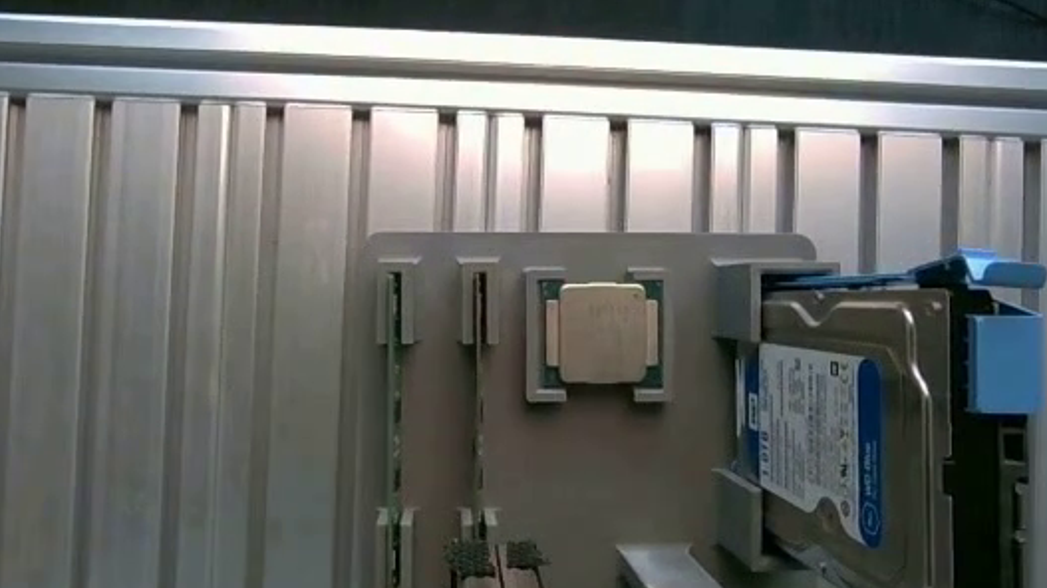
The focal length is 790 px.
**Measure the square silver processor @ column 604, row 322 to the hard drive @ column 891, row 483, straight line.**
Approximately 13.4 cm.

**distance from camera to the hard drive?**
Approximately 23.0 cm.

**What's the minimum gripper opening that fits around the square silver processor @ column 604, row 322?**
Approximately 3.9 cm.

